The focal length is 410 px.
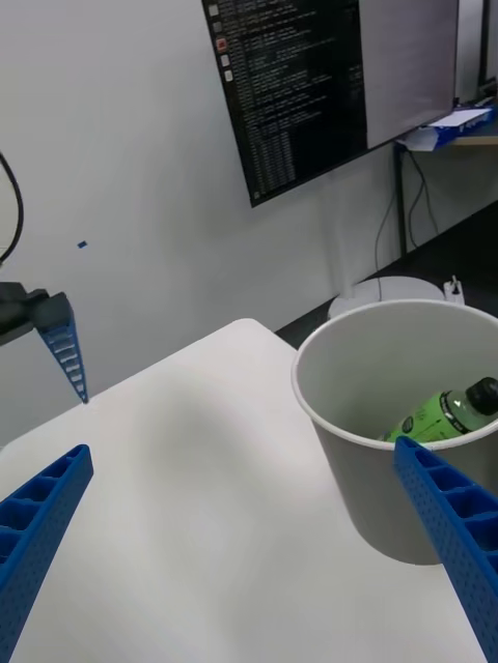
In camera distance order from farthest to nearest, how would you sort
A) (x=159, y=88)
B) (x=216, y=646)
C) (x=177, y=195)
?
(x=177, y=195) > (x=159, y=88) > (x=216, y=646)

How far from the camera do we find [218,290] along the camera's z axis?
187.7 centimetres

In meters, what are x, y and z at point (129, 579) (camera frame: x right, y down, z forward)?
(-0.149, 0.313, 0.516)

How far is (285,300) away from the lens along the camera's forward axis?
2108 mm

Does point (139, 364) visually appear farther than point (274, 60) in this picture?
Yes

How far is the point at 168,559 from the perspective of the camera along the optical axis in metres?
0.524

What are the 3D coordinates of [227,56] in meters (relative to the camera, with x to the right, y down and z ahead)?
(-0.053, -0.835, 1.201)

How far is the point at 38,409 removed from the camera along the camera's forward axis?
1655mm

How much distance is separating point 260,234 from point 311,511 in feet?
5.002

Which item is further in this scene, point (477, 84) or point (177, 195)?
point (477, 84)

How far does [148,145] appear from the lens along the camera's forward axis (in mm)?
1498

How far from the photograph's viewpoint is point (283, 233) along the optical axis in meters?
1.944

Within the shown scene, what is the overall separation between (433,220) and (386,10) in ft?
4.167

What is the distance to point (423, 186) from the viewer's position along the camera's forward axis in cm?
228.0

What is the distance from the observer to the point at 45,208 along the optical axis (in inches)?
55.44

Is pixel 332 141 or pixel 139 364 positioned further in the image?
pixel 139 364

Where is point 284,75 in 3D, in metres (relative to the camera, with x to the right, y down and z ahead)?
(0.128, -0.854, 1.318)

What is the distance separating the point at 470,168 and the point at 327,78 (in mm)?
1489

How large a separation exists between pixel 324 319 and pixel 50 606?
1.812 metres

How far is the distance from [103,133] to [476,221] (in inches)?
90.26

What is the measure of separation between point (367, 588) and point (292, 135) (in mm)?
1383

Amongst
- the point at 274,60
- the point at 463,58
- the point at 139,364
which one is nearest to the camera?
the point at 274,60

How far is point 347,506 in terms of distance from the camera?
0.468m
